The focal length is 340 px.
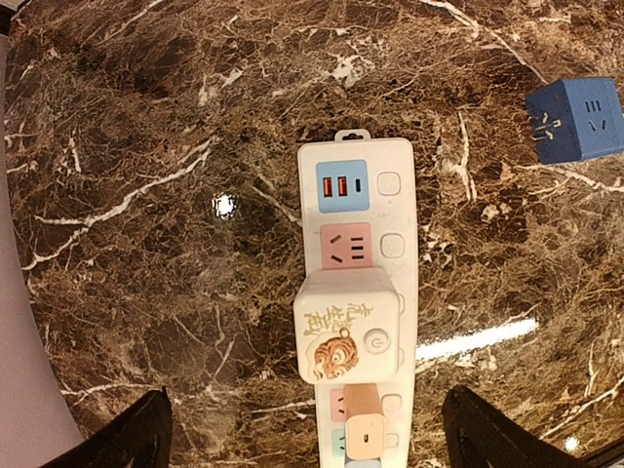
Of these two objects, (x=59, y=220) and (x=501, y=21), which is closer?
(x=501, y=21)

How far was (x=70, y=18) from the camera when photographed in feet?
0.844

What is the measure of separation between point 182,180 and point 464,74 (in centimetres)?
24.8

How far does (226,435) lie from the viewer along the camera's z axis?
290 mm

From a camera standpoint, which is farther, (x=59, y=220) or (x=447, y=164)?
(x=59, y=220)

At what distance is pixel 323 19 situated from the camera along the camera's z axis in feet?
0.770

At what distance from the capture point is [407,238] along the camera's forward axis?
21.9cm

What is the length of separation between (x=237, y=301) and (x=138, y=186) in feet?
0.435

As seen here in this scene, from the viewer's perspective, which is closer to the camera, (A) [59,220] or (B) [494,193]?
(B) [494,193]

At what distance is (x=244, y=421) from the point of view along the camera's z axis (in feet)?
0.937

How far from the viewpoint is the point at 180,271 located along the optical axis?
273 millimetres

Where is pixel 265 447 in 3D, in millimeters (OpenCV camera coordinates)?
(-38, 212, 287)

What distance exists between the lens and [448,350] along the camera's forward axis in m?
0.256

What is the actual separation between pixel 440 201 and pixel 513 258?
83 millimetres

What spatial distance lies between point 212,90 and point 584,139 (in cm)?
28.8

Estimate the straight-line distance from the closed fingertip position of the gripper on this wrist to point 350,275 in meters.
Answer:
0.116

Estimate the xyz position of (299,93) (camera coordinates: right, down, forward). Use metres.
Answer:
(-0.003, -0.110, 0.245)

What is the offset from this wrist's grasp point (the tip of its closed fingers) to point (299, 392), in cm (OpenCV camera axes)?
(-0.6, 8.5, 18.2)

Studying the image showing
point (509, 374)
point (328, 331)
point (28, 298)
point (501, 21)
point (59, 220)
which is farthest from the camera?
point (28, 298)

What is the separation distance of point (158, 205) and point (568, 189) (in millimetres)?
359

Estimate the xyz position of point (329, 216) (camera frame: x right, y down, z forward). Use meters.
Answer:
(0.017, -0.012, 0.224)

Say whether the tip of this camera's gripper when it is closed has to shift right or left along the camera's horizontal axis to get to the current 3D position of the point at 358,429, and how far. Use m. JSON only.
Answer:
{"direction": "right", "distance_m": 0.034}

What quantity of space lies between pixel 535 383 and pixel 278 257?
0.278 m

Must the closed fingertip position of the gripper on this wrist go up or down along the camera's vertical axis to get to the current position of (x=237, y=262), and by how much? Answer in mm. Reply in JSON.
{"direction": "up", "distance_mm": 32}

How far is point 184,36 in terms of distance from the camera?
0.248 meters

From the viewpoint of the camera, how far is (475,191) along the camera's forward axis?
0.239 meters

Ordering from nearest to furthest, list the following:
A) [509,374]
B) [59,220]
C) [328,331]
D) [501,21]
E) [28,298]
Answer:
[328,331]
[501,21]
[509,374]
[59,220]
[28,298]
